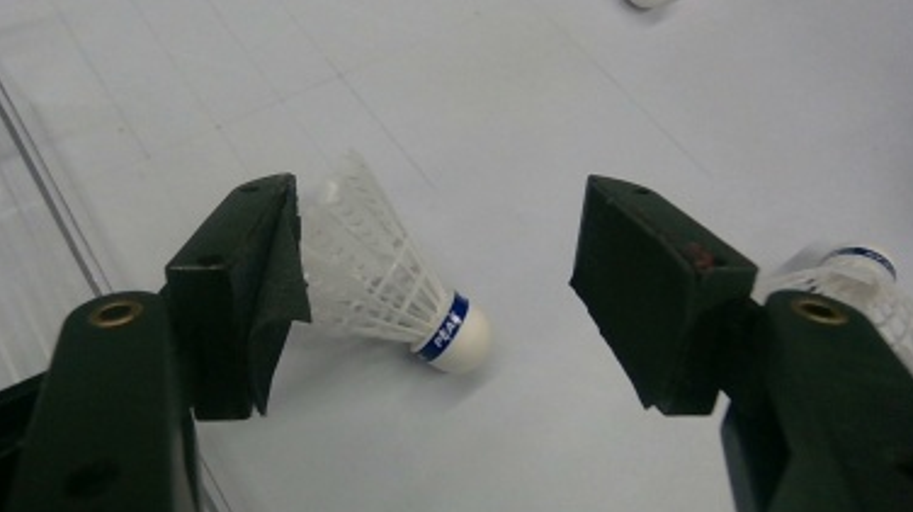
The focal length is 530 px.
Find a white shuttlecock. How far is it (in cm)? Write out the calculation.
Location: (382, 299)
Edges: (326, 327), (418, 255)
Size in pixels = sqrt((418 - 326)^2 + (327 - 255)^2) = 117 px
True size ≈ 3.7 cm
Distance from the camera = focal length * true size / size in pixels = 530 * 3.7 / 117 = 16.8 cm
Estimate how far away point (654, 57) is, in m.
0.282
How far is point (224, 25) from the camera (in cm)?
24.8
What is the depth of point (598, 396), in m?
0.196
